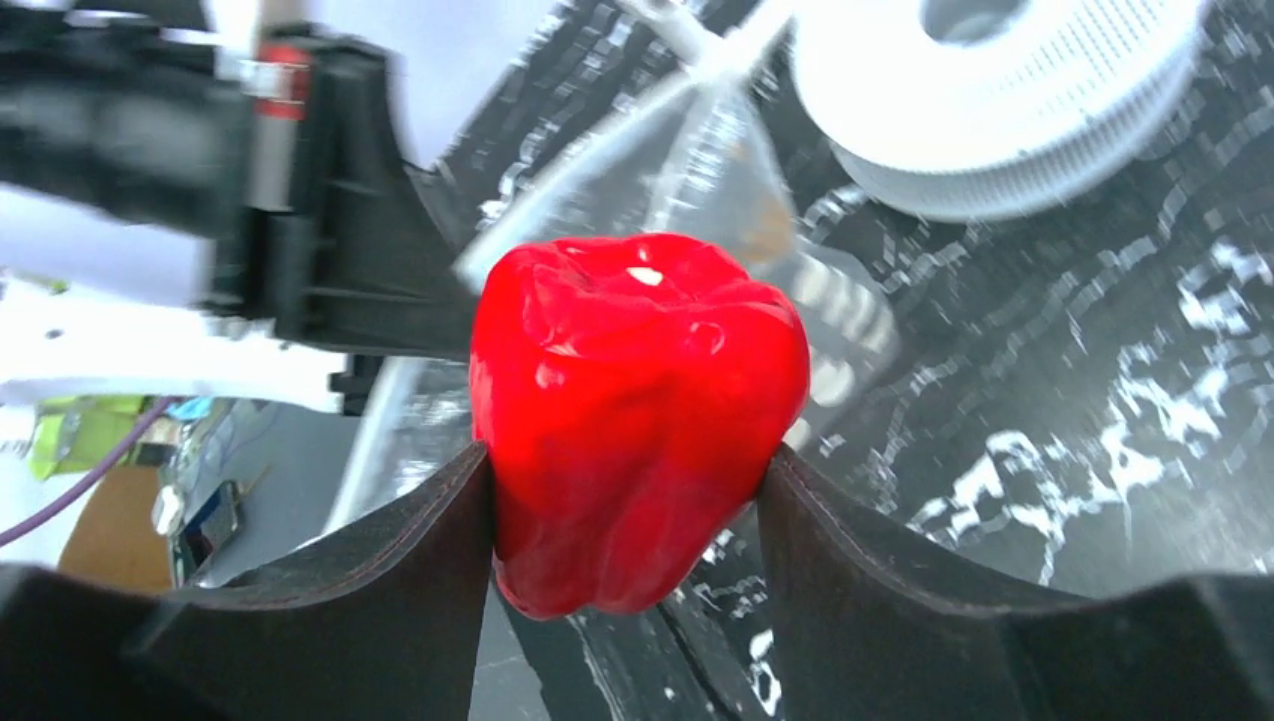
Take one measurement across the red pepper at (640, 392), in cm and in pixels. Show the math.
True size ≈ 8.4 cm
Edge pixels: (630, 237), (655, 603)
Size in the image = √((655 − 630)² + (603 − 237)²) = 367 px
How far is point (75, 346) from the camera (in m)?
0.380
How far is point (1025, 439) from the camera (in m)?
0.346
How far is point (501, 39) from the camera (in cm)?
66.2
